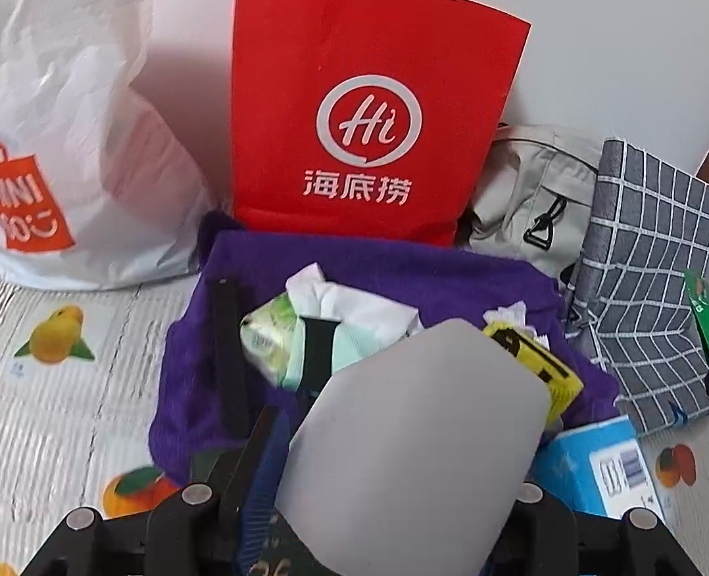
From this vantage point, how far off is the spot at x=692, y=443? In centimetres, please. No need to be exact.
I'd estimate 33 centimetres.
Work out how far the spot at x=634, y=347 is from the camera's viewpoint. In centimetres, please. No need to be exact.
It's roughly 40 centimetres from the lens.
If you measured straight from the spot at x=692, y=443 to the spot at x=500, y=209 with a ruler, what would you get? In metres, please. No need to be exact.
~0.37 metres
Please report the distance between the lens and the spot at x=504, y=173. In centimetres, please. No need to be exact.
I'd say 40 centimetres.
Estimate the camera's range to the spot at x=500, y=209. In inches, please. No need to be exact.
That's 16 inches.
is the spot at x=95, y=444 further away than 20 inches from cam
No.
